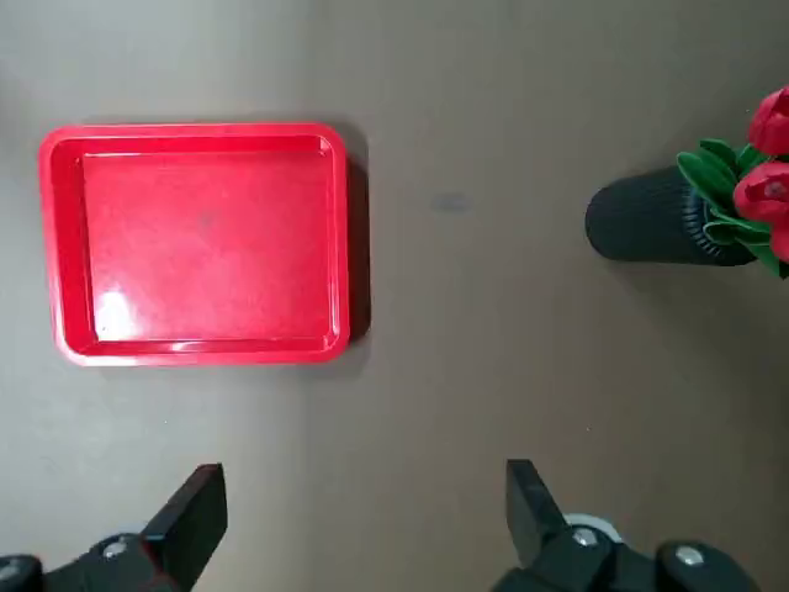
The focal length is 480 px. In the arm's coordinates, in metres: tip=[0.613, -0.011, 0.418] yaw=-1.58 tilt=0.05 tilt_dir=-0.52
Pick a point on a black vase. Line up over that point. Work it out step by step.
Black vase: at (647, 216)
Going straight down, the gripper lands at: (382, 317)
Gap right in the image: about 0.244 m
Gap up in the image: about 0.104 m
Image right, in the arm's axes = (cos(yaw), sin(yaw)) = (cos(-1.58), sin(-1.58)) = (-0.009, -1.000)
Image up, in the arm's axes = (-sin(yaw), cos(yaw)) = (1.000, -0.009)
Move = gap right * image right + gap up * image up = 0.244 * (-0.009, -1.000) + 0.104 * (1.000, -0.009) = (0.102, -0.245) m
Goal = tip + move = (0.613, -0.011) + (0.102, -0.245) = (0.715, -0.256) m
Length of the move = sqrt(0.102^2 + (-0.245)^2) = 0.265 m
Already lined up (within 0.02 m)? 0.265 >= 0.02, so no
